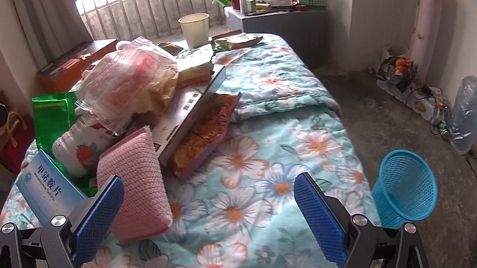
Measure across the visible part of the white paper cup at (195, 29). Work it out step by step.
True size ≈ 6.3 cm
Edges: (183, 34), (208, 25)
Apparent size = √((208 - 183)² + (34 - 25)²) = 27 px
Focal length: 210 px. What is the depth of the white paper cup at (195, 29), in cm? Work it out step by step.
Depth = focal length · true size / apparent size = 210 · 6.3 / 27 = 49.0 cm
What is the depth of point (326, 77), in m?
1.181
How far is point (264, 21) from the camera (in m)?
1.021
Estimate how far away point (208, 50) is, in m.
0.336
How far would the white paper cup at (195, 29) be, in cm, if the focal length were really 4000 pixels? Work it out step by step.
Depth = focal length · true size / apparent size = 4000 · 6.3 / 27 = 933.3 cm
